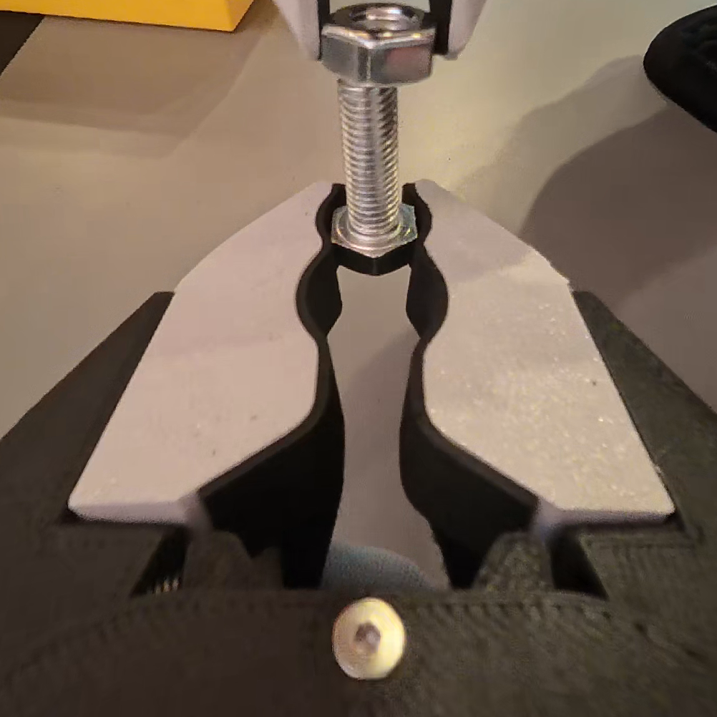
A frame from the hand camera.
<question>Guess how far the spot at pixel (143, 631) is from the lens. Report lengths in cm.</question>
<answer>The estimated depth of the spot at pixel (143, 631) from the camera is 5.6 centimeters.</answer>
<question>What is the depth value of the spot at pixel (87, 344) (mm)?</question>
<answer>From where the picture was taken, the spot at pixel (87, 344) is about 252 millimeters away.</answer>
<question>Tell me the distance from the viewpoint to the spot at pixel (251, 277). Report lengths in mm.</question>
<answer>The spot at pixel (251, 277) has a depth from the camera of 96 millimeters.</answer>
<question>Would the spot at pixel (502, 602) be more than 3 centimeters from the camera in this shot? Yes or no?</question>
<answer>yes</answer>
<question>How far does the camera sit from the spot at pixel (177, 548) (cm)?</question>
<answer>The spot at pixel (177, 548) has a depth from the camera of 6.8 centimeters.</answer>
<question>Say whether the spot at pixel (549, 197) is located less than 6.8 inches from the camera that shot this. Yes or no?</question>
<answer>no</answer>
